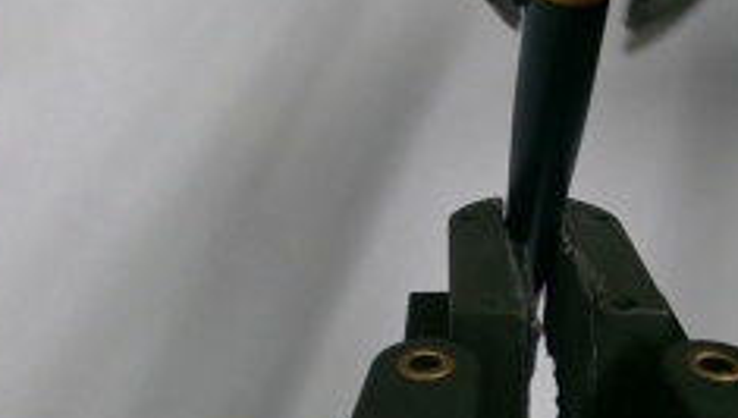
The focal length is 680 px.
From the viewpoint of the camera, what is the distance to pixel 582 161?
243mm

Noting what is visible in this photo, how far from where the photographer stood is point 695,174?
238 mm

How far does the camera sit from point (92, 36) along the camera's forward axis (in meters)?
0.286

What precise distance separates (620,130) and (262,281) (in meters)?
0.142

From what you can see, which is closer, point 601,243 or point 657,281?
point 601,243

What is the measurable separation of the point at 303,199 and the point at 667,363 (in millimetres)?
177

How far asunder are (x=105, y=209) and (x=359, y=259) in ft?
0.282

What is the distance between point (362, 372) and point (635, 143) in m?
0.133

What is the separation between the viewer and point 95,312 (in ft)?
0.714

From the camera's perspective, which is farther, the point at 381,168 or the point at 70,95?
the point at 70,95

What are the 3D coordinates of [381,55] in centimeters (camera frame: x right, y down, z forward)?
(0.6, -6.2, 27.6)

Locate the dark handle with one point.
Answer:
(554, 105)

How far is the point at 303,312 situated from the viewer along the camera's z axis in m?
0.214

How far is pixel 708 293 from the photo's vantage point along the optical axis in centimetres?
21.1

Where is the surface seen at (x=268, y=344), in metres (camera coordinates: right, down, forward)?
(-0.029, 0.040, 0.209)

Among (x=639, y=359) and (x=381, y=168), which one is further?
(x=381, y=168)

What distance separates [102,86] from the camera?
0.885 ft

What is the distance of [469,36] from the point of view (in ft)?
0.922
